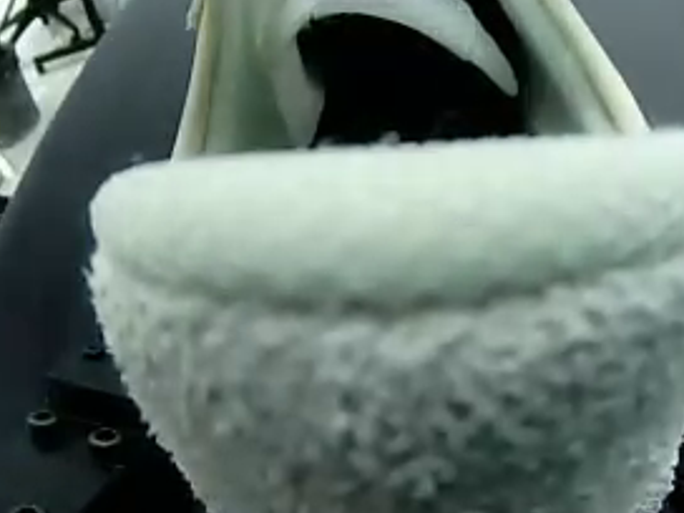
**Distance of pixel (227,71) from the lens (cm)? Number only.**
9.6

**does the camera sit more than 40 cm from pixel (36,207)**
No.

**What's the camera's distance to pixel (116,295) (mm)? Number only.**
48

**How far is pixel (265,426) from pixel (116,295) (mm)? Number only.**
18

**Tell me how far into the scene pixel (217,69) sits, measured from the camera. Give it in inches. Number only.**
3.7

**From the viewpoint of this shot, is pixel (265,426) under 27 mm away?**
No.

